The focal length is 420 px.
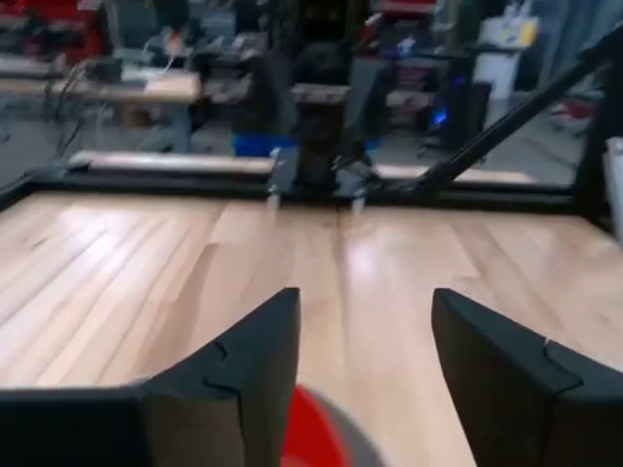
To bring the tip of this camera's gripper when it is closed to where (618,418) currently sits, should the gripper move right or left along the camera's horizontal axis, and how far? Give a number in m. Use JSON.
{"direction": "right", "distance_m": 0.019}

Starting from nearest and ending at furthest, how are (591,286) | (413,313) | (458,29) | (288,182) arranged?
(413,313), (591,286), (288,182), (458,29)

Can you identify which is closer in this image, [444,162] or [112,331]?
[112,331]

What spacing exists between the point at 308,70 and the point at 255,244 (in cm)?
19.3

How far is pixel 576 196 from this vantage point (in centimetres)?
54.3

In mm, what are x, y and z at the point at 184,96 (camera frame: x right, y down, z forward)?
(-512, -557, 1734)

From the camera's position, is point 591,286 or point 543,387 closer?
point 543,387

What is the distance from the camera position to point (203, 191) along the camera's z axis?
21.96 inches

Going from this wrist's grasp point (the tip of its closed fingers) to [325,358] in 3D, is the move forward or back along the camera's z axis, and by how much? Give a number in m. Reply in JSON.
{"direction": "forward", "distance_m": 0.189}

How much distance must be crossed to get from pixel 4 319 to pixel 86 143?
84.03 inches

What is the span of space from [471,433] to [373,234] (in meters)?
0.399

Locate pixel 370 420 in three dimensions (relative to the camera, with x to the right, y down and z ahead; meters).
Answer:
(0.036, 0.113, 0.250)

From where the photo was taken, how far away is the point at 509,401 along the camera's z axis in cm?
6.8

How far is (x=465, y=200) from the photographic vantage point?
0.546 meters

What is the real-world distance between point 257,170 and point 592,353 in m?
0.469

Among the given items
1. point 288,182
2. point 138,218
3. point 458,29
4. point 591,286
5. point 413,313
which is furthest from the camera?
point 458,29

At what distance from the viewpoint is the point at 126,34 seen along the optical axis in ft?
10.226

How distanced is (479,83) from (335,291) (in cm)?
343.1

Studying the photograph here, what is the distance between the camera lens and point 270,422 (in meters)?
0.077

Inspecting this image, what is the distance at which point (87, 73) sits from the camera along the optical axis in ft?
6.176

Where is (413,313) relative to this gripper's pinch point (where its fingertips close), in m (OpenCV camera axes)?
(0.070, 0.047, 0.239)

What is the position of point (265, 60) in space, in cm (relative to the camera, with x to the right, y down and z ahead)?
(-3.2, -12.2, 29.8)

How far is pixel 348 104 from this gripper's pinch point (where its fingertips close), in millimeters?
232

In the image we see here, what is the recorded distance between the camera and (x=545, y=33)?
3231mm

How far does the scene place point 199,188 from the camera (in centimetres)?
55.6

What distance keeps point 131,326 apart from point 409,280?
0.241 metres

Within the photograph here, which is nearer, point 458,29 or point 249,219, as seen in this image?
point 249,219
